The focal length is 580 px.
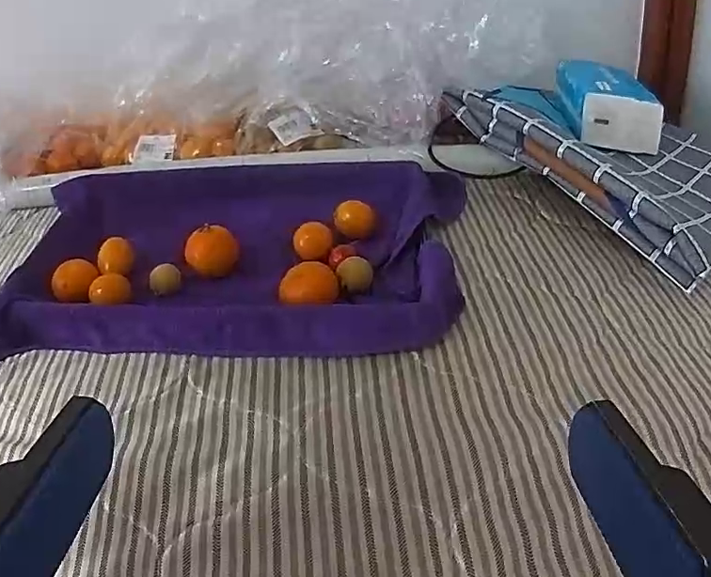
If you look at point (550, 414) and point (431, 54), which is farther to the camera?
point (431, 54)

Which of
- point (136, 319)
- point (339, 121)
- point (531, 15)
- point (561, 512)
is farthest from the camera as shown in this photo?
point (531, 15)

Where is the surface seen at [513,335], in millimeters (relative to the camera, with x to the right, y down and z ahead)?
(111, 34, 394)

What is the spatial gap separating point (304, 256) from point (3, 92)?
0.521 meters

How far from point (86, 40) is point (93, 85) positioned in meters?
0.059

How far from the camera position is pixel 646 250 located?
1.433 ft

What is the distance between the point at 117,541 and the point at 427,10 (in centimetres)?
49.1

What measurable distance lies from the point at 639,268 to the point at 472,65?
0.738ft

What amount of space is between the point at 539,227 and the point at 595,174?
7.2 centimetres

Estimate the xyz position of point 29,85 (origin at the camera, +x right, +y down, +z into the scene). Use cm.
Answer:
(-42.5, -25.7, 63.4)

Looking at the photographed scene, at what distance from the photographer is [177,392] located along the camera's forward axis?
1.206 feet

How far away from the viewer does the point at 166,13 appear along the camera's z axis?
60.3cm

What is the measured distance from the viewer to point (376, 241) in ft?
1.556

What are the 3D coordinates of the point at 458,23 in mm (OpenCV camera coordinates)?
(92, -230, 463)

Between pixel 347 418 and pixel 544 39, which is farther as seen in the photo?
pixel 544 39

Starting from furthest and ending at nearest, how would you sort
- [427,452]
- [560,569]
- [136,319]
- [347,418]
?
[136,319] → [347,418] → [427,452] → [560,569]

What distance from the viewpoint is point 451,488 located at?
0.303 m

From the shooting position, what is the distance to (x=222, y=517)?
294 millimetres

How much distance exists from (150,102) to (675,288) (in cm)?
59.2

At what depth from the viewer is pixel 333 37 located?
590mm

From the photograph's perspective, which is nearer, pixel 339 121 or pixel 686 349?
pixel 686 349

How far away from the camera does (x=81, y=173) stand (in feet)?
1.839

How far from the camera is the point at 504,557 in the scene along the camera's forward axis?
0.880 feet
